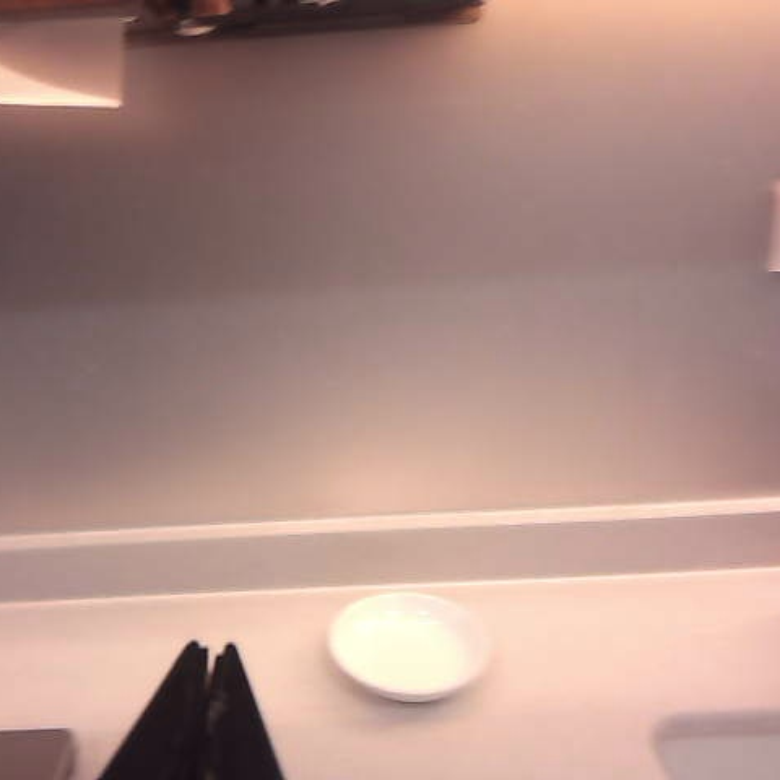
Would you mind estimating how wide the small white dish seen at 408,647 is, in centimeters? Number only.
10.4
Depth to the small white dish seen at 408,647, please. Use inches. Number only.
19.5
